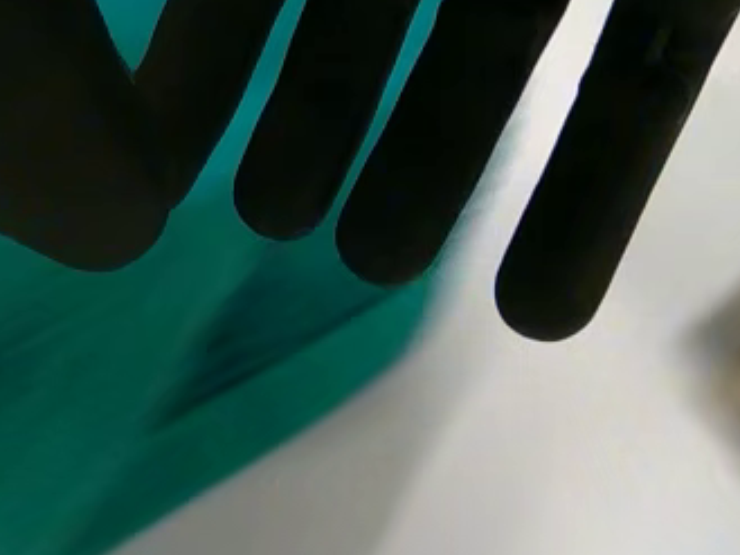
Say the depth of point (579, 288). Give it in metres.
0.124 m

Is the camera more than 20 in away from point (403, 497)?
no

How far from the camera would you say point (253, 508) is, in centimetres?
19.1 cm

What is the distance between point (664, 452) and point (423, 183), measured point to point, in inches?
6.7 in

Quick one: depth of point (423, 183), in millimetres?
133 mm

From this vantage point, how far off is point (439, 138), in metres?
0.133 m

